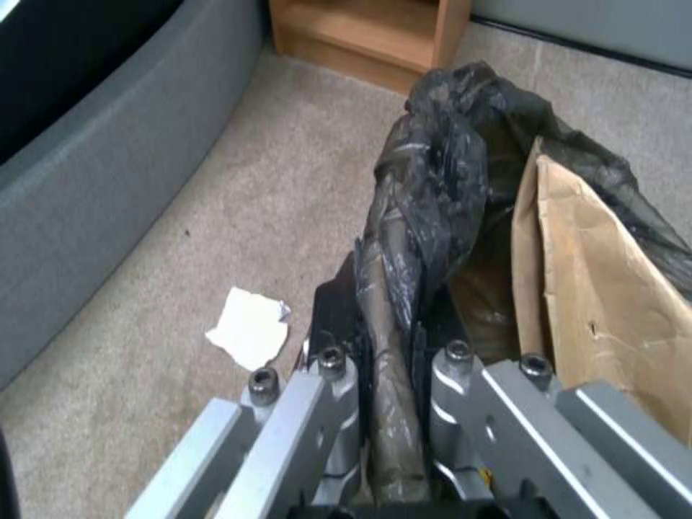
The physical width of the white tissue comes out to 10.9 cm.
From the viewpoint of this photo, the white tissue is 53.6 cm away.
